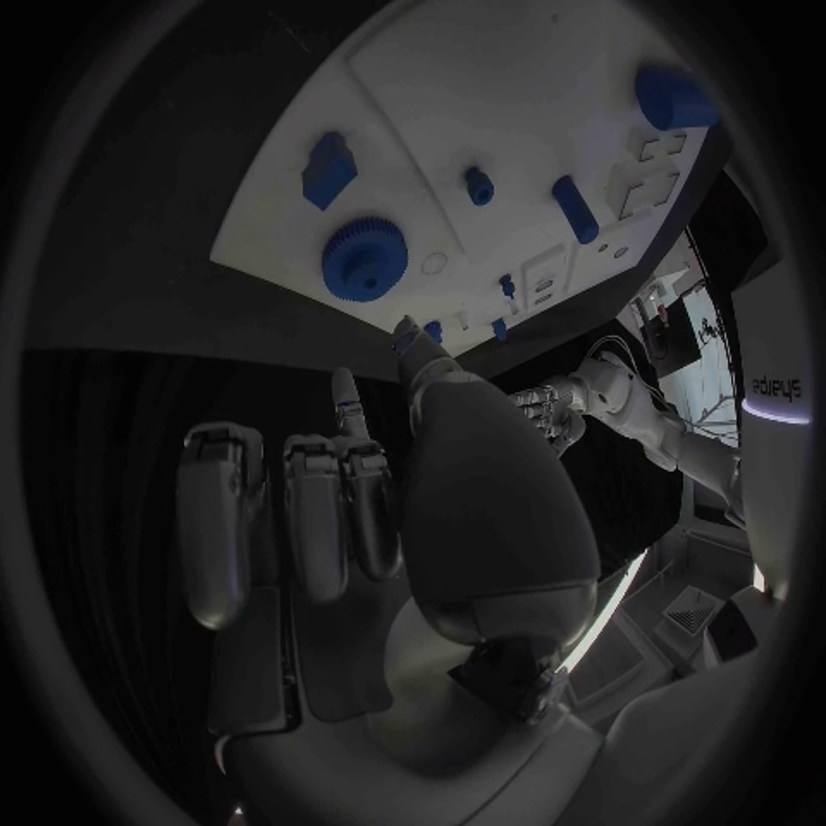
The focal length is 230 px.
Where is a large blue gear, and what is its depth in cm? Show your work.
Pixel: (369, 257)
Edges: (332, 292), (396, 228)
Size in the image = √((396 - 332)² + (292 - 228)²) = 91 px
True size ≈ 5.8 cm
Depth = focal length · true size / size in the image = 230 · 5.8 / 91 = 14.7 cm
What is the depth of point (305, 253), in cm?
12.9
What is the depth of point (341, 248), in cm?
12.6
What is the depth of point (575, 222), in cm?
10.6
